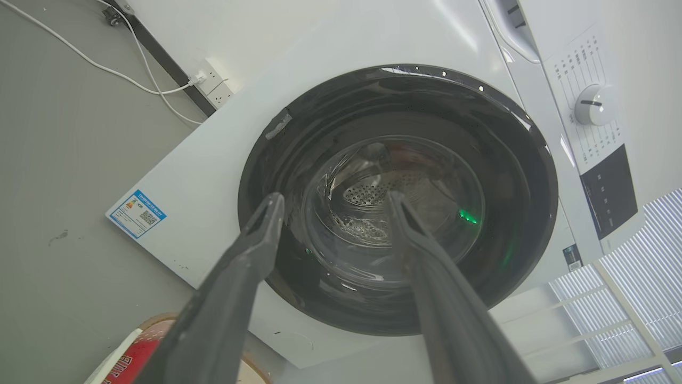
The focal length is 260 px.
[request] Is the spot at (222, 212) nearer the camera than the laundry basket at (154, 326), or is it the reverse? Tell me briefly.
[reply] The laundry basket at (154, 326), it seems.
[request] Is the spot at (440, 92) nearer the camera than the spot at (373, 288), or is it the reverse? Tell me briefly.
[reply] The spot at (440, 92), it seems.
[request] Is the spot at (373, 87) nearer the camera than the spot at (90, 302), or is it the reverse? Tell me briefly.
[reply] The spot at (373, 87), it seems.
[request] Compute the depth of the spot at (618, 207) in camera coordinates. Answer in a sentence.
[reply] The depth is 17.8 inches.
